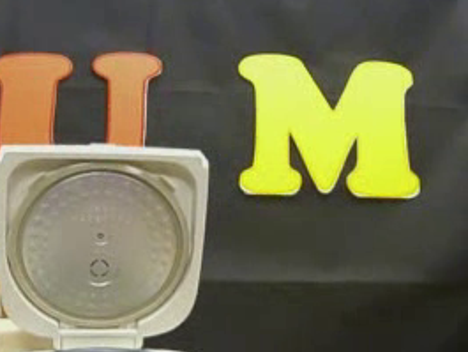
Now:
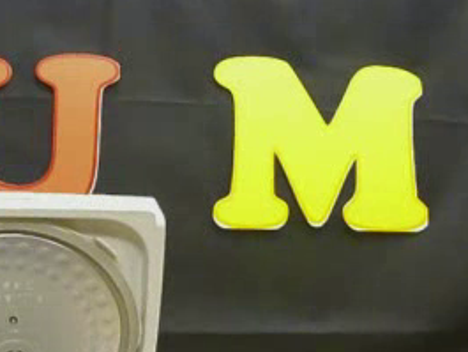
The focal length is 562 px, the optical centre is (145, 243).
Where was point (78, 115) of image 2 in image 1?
[128, 102]
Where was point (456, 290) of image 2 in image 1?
[447, 249]
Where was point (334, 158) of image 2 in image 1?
[339, 137]
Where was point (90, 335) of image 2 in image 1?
[155, 248]
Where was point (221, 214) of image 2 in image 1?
[246, 182]
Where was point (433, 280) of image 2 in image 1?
[426, 239]
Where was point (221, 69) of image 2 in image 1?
[244, 65]
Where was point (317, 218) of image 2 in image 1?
[325, 186]
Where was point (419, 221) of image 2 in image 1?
[412, 190]
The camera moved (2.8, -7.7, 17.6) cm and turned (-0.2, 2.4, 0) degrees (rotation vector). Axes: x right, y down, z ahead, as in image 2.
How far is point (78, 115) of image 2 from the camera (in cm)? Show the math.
In image 1: (128, 102)
Lens distortion: too large to triangulate
Depth ≈ 80.2 cm
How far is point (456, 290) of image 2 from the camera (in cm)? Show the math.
In image 1: (447, 249)
Lens distortion: too large to triangulate
Depth ≈ 80.2 cm
